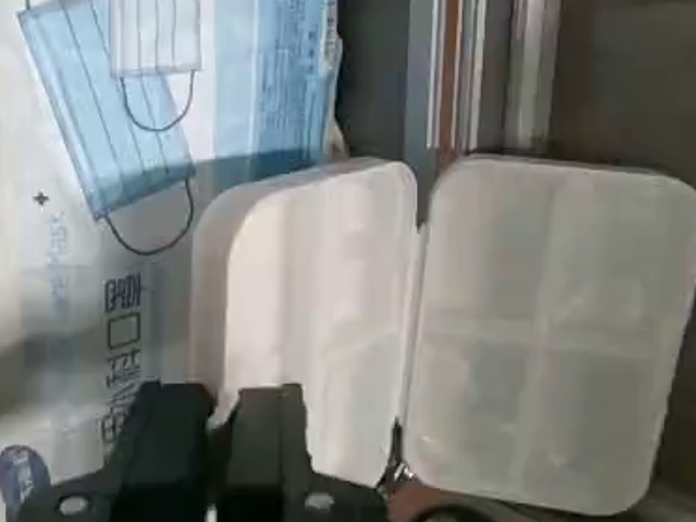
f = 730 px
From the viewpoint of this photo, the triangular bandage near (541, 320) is 8.8 inches away.
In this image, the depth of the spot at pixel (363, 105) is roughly 9.2 inches.
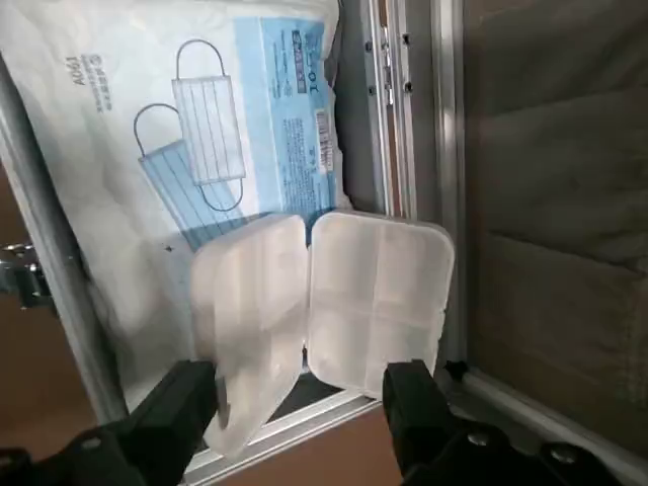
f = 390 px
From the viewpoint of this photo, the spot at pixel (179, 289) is 7.9 inches away.
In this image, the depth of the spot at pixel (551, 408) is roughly 7.8 inches.
